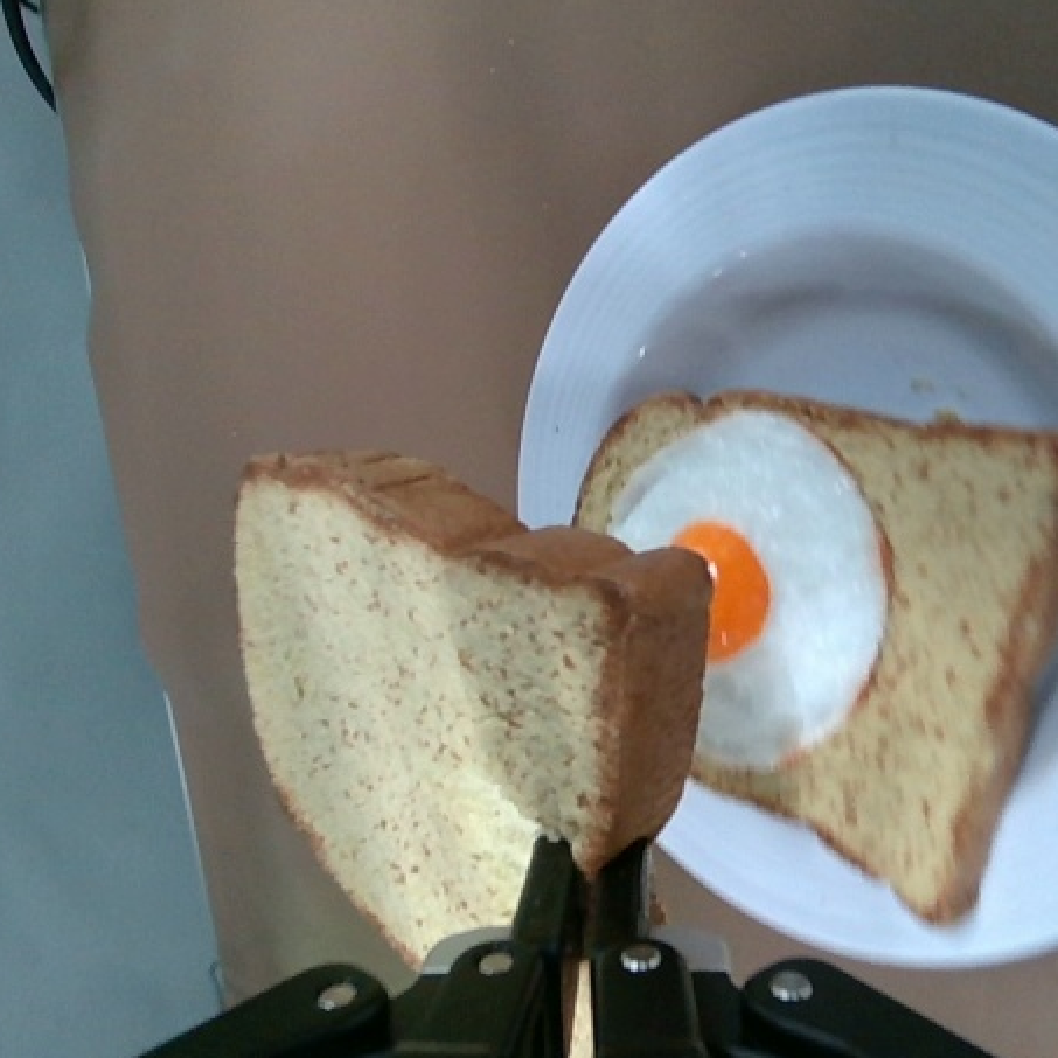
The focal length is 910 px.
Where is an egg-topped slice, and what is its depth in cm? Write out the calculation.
Location: (748, 491)
Opposite edges: (701, 426), (828, 735)
Apparent span = sqrt((828 - 701)^2 + (735 - 426)^2) = 334 px
True span ≈ 8.8 cm
Depth = focal length * true span / apparent span = 910 * 8.8 / 334 = 24.0 cm
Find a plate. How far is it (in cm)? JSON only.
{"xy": [914, 253], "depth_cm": 21.5}
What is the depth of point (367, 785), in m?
0.197
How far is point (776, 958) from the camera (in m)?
0.303
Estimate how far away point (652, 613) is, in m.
0.139
